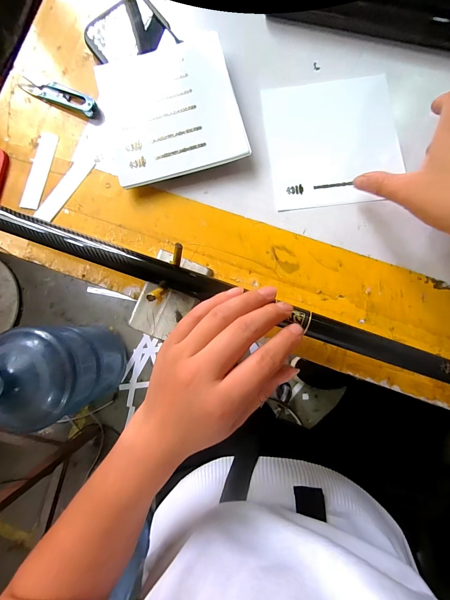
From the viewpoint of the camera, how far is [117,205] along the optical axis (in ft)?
0.92

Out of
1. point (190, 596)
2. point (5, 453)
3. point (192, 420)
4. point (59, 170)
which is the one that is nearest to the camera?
point (192, 420)

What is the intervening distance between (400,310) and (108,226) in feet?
0.99

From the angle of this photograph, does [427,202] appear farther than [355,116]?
No

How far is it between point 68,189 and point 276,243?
0.23 metres

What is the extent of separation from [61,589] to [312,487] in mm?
250

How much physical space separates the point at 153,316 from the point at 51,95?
272 millimetres

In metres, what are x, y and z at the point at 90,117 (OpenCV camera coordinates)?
(-0.146, -0.198, 0.292)

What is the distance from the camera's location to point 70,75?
0.979 ft

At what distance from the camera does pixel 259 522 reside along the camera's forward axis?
26.9 cm

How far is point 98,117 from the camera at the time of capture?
29.2 cm

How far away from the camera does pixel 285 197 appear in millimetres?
271

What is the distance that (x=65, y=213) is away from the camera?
281mm

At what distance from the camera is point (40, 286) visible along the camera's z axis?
101.3 cm

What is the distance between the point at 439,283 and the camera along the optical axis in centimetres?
25.4

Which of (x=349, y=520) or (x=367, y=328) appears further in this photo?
(x=349, y=520)

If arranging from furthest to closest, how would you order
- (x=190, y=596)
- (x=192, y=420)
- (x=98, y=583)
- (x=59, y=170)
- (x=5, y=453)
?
(x=5, y=453), (x=59, y=170), (x=98, y=583), (x=190, y=596), (x=192, y=420)

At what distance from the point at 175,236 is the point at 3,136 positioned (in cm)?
22.7

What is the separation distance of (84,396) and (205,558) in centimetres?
68.3

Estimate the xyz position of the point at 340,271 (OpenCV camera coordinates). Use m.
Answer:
(0.112, -0.028, 0.261)

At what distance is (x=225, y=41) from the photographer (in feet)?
0.91

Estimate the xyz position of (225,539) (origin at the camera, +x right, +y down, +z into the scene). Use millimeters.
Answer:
(1, 221, 249)

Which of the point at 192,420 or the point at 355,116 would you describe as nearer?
the point at 192,420
